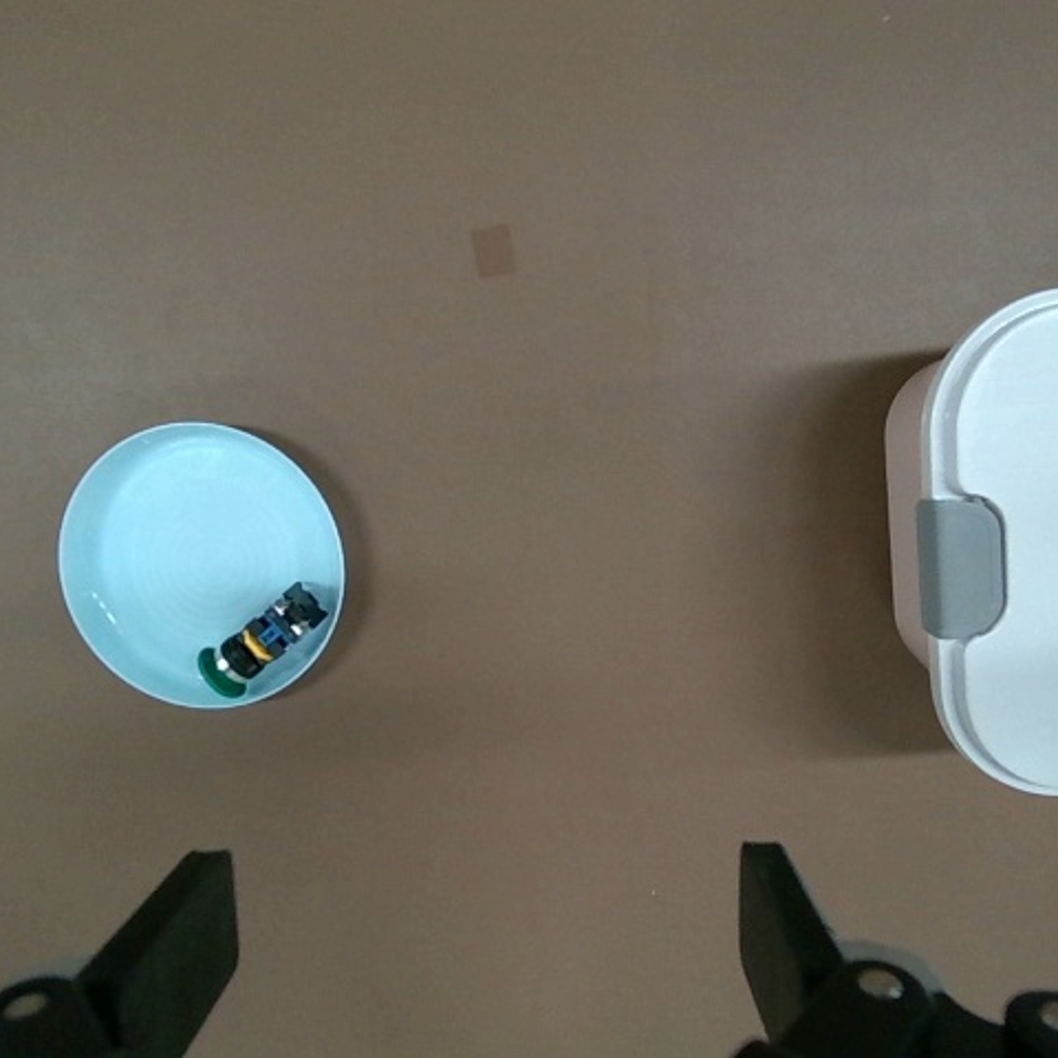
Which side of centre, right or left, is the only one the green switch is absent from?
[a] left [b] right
[b]

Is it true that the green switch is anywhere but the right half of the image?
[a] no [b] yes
[b]

